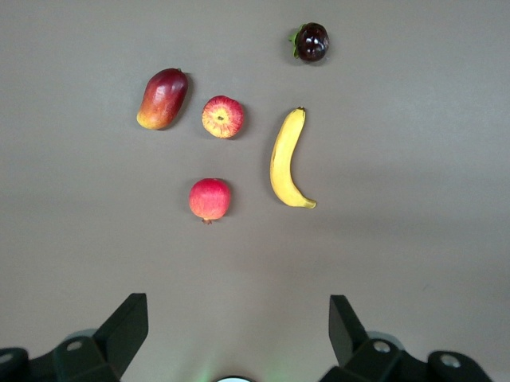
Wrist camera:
Question: Could a parallel gripper set to 45 mm close around the elongated red-yellow fruit at (167,87)?
Answer: no

Question: What's the end-to-end length of the elongated red-yellow fruit at (167,87)?
Answer: 114 mm

Question: Find the distance between the apple at (221,114) and the camera.
Answer: 530 mm

Question: The apple at (221,114) less wide than 31 mm?
Answer: no

Question: Report the depth value at the banana.
Answer: 580 mm

